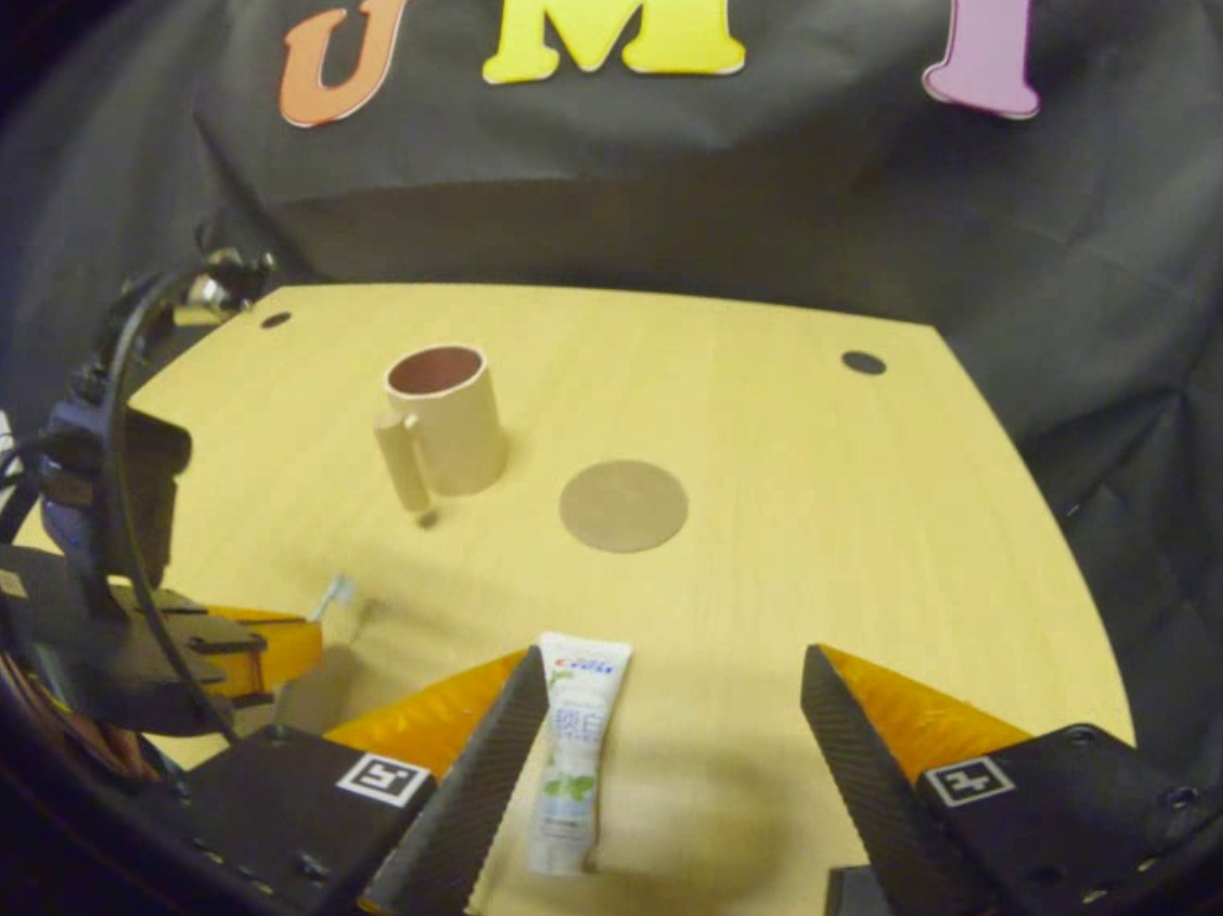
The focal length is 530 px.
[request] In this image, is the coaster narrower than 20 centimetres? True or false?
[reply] true
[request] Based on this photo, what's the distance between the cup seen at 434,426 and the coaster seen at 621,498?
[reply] about 14.6 centimetres
